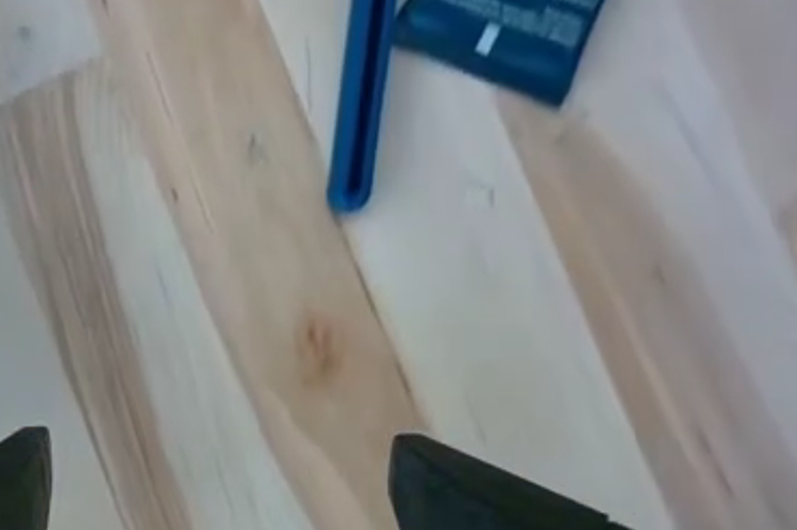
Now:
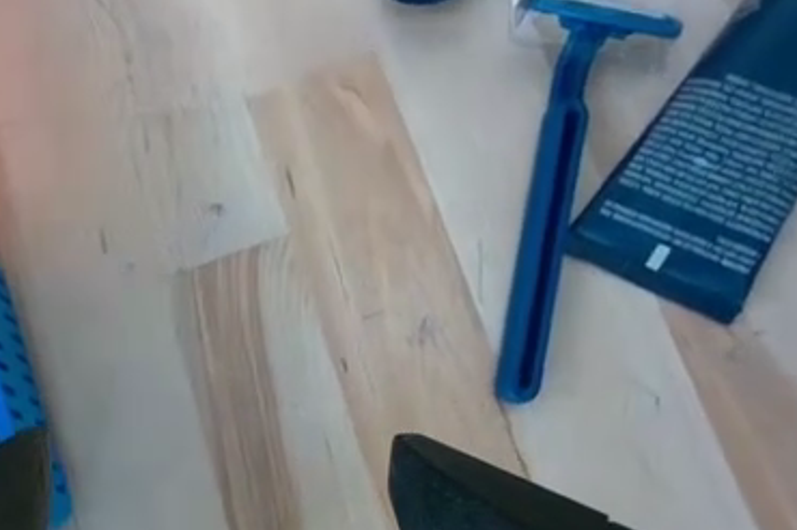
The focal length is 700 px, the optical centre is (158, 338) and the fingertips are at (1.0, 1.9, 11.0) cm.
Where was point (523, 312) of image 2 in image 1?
[351, 116]
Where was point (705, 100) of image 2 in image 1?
out of view
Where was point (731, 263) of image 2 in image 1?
[559, 38]
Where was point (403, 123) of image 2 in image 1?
out of view
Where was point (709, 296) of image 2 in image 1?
[539, 77]
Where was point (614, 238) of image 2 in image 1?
[443, 21]
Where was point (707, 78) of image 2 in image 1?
out of view
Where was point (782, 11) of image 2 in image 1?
out of view
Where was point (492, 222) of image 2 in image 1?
[319, 17]
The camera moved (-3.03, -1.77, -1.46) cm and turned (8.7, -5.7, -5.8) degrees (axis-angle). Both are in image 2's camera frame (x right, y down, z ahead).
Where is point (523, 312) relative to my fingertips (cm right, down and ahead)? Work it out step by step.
Match in image 1: (351, 116)
Lens distortion: small
Corrected for the turn = (351, 116) rotated by (-8.7, 5.7, 5.8) degrees = (437, 247)
Disparity in x = 437 − 523 = -86 px
Pixels from centre = 437 − 158 = 279 px
Depth = (focal length × move right − pixels from centre × move ahead) ÷ disparity = (700 × (-3.03) − 279 × (-1.46)) ÷ (-86) = (-2121 − (-407.34)) ÷ (-86) = -1713.66 ÷ (-86) = 19.9 cm
Right of the camera = (x − centre x) × depth ÷ focal length = (523 − 158) × 19.9 ÷ 700 = 10.4 cm
Down from the camera = (y − centre y) × depth ÷ focal length = (312 − 338) × 19.9 ÷ 700 = -0.7 cm
From the fingertips = (right, down, depth) − fingertips = (10.4, -0.7, 19.9) − (1.0, 1.9, 11.0) = (9.4, -2.6, 8.9) cm
Would closing now pinch that exact spot? no
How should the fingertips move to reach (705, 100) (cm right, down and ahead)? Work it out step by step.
Match in image 1: out of view, so can't triangulate
Depth ≈ 18.2 cm
Right of the camera ≈ 14.4 cm
Down from the camera ≈ -6.3 cm
From the fingertips = (right, down, depth) − fingertips = (14.4, -6.3, 18.2) − (1.0, 1.9, 11.0) = (13.4, -8.2, 7.2) cm
Would closing now pinch that exact spot? no
